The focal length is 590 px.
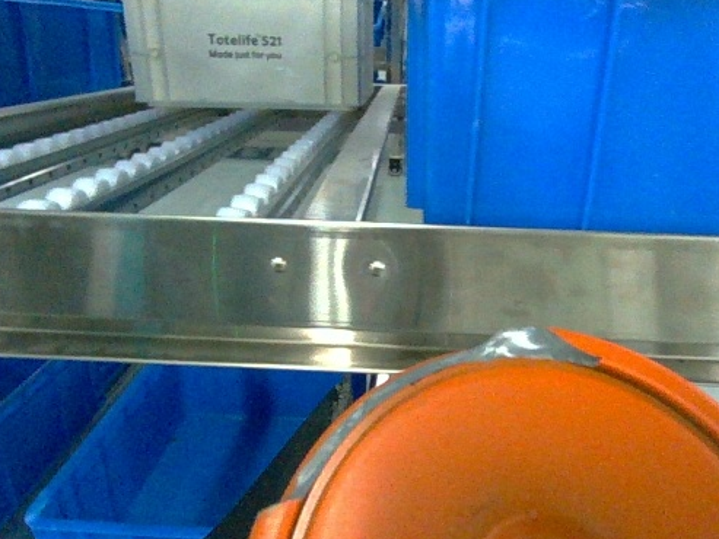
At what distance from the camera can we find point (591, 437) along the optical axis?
0.336 ft

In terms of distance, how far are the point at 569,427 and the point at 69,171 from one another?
2.437 feet

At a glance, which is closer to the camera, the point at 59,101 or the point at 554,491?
the point at 554,491

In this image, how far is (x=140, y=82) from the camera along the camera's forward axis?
97.4 cm

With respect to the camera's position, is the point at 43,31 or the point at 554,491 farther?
the point at 43,31

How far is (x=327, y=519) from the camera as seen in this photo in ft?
0.311

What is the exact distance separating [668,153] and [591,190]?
4.5 cm

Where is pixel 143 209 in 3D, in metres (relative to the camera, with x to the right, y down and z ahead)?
(-0.211, -0.059, 0.587)

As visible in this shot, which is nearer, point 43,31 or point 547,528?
point 547,528

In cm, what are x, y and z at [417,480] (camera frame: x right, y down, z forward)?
(1.0, 3.6, 10.0)

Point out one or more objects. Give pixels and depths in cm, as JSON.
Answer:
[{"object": "orange cap", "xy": [546, 491], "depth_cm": 9.7}]

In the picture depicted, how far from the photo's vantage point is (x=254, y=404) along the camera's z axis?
1.032 meters

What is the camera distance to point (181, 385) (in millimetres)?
1019

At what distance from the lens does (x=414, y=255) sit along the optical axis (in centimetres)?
32.8

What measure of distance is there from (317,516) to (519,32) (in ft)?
0.875

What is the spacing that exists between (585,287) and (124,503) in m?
0.748

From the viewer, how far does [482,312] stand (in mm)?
341

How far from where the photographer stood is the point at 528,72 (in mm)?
297
